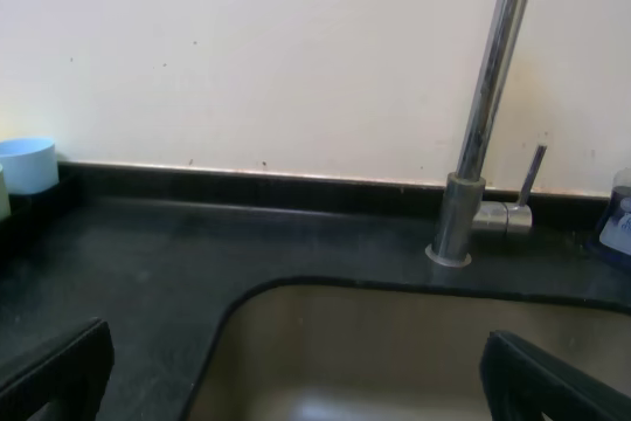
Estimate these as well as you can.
Q: the faucet less than 200 millimeters from the end effector fingertips
True or false?
A: false
